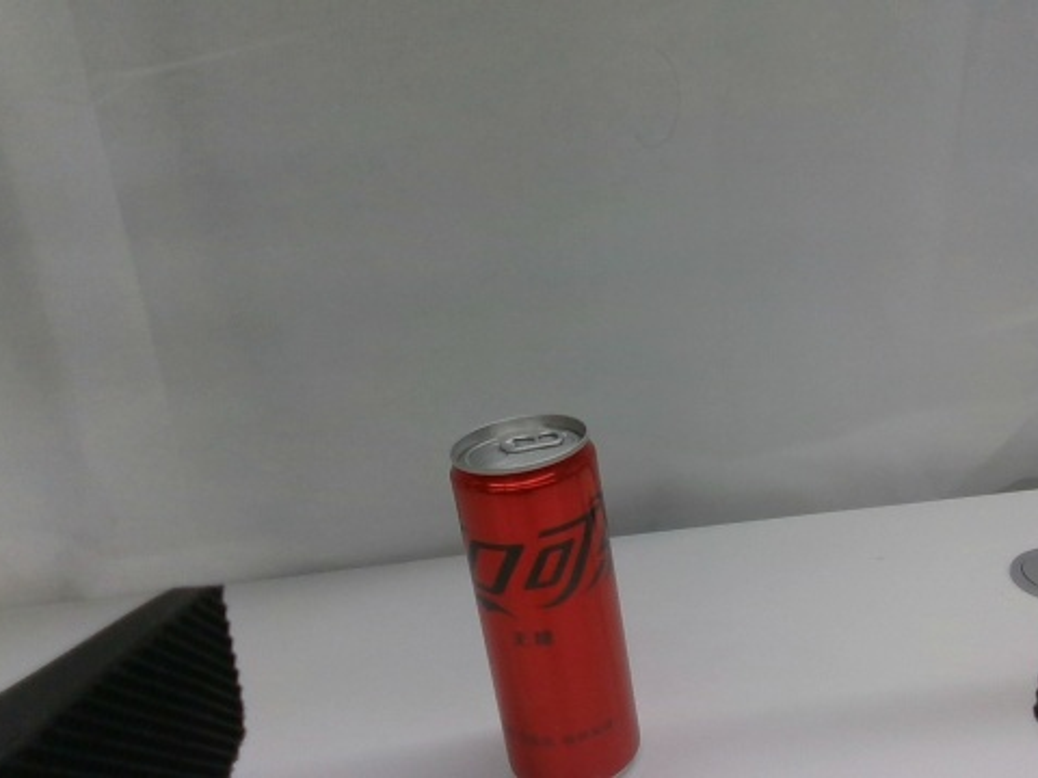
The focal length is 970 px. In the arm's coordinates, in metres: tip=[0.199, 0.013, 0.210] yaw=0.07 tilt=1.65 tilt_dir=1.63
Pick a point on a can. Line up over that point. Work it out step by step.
Can: pixel (548, 595)
Where the gripper would land: below the picture
Offset right in the picture ≈ -0.042 m
Offset up in the picture ≈ 0.219 m
Picture right, in the arm's axes = (cos(yaw), sin(yaw)) = (cos(0.07), sin(0.07)) = (0.998, 0.070)
Picture up, in the arm's axes = (-sin(yaw), cos(yaw)) = (-0.070, 0.998)
Move = offset right × picture right + offset up × picture up = -0.042 × (0.998, 0.070) + 0.219 × (-0.070, 0.998) = (-0.057, 0.216) m
New position = tip + move = (0.199, 0.013) + (-0.057, 0.216) = (0.142, 0.229) m
Distance to move = √((-0.057)² + 0.216²) = 0.223 m
Lined up to begin with (within 0.02 m)? 0.223 ≥ 0.02, so no
